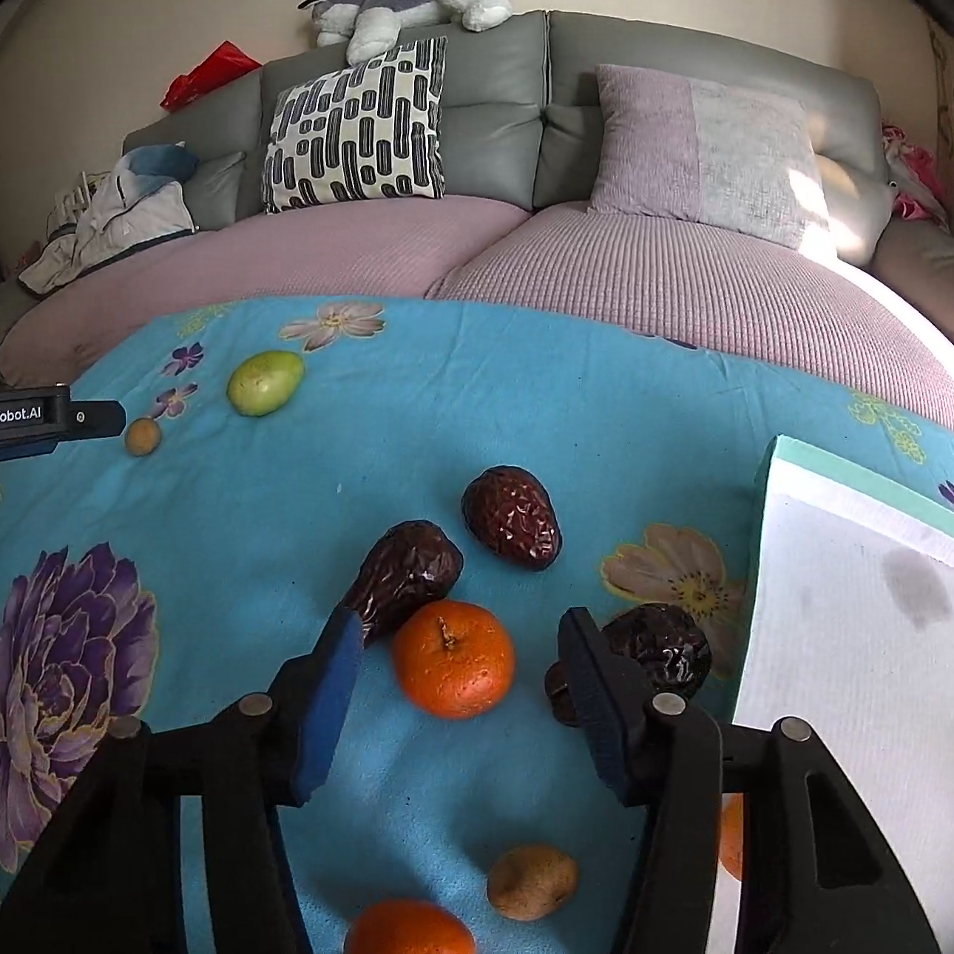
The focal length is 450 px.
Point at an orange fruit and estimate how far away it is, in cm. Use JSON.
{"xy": [452, 651], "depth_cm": 12.9}
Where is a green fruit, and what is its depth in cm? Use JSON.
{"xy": [267, 378], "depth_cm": 25.0}
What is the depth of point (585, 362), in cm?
26.7
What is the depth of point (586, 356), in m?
0.272
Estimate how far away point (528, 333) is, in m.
0.293
